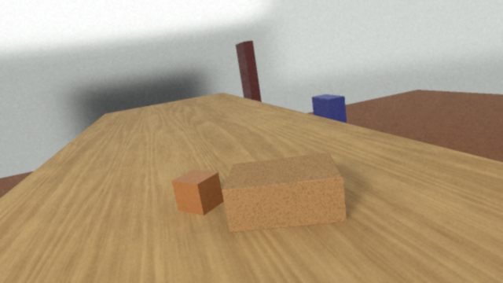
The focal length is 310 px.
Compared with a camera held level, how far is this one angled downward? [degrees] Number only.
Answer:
14
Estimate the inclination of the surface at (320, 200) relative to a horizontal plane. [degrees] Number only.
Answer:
90
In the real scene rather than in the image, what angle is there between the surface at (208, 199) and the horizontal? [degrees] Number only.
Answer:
90
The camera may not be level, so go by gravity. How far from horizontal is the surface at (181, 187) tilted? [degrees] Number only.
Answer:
90
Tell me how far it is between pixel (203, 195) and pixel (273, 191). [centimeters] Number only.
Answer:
9.3
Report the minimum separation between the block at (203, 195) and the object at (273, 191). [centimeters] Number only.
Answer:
1.8
